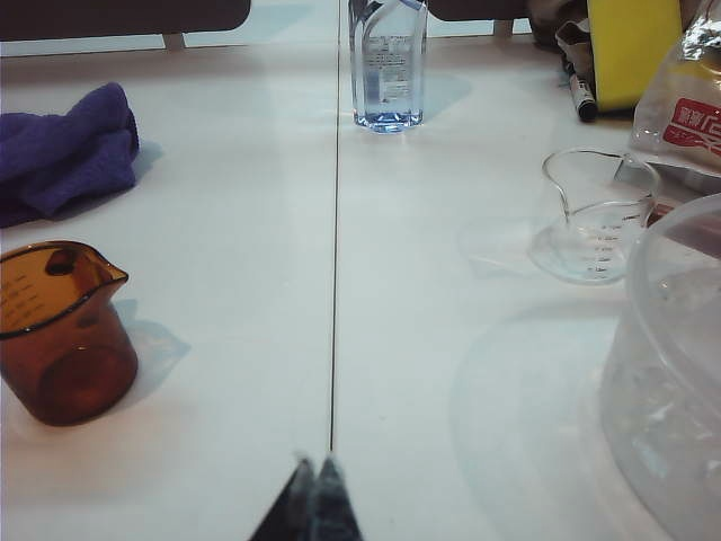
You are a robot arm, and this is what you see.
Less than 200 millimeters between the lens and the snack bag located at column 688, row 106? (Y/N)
N
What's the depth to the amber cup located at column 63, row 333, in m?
0.198 meters
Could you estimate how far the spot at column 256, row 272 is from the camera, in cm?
30.4 centimeters
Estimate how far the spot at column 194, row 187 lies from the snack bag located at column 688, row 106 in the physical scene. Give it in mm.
339 millimeters
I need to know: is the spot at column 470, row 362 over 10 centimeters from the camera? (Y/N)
Y
